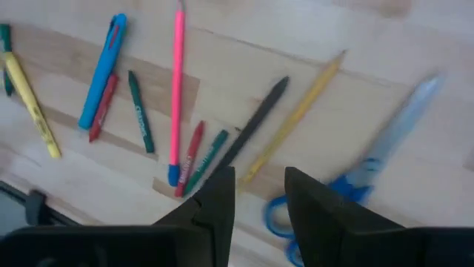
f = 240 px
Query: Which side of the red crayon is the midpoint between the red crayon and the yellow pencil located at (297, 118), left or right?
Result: right
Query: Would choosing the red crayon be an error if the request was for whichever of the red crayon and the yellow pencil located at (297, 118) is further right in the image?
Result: yes
